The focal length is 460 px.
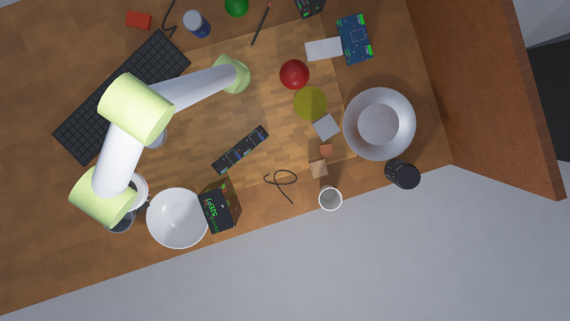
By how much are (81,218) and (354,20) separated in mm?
968

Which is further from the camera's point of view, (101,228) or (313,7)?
(101,228)

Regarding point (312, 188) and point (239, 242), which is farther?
point (239, 242)

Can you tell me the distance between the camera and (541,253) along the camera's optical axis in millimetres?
2024

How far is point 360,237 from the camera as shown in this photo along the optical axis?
201.8 centimetres

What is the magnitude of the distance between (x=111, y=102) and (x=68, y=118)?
0.803 m

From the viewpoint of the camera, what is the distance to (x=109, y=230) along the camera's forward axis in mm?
1269

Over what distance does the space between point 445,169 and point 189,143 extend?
117.1cm

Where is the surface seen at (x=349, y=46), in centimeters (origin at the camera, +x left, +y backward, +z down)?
(-17.3, -122.7, -30.5)

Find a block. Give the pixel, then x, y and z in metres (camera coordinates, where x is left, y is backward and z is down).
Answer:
(326, 127), at (-0.113, -1.268, -0.092)

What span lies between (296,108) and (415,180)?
1.270ft

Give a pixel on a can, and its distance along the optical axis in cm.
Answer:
(196, 23), 116.3 cm

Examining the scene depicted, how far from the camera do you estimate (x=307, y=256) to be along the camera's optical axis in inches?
79.87

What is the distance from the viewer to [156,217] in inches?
52.40

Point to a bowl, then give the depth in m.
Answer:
(176, 218), 1.353 m

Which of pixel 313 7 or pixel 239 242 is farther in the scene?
pixel 239 242

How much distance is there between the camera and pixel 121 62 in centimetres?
130.6

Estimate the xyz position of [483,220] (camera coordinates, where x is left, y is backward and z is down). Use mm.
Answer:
(-870, -2008, 263)

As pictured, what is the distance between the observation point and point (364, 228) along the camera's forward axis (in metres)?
2.014

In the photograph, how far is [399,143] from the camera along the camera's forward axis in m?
1.318
